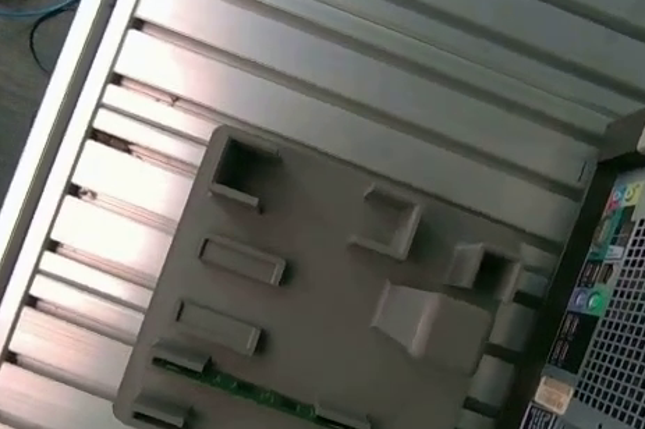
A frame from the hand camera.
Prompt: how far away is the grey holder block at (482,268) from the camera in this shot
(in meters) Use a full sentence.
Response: The range from the camera to the grey holder block at (482,268) is 0.351 meters.

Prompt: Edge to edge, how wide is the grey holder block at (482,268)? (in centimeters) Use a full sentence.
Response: The width of the grey holder block at (482,268) is 4.3 centimeters.

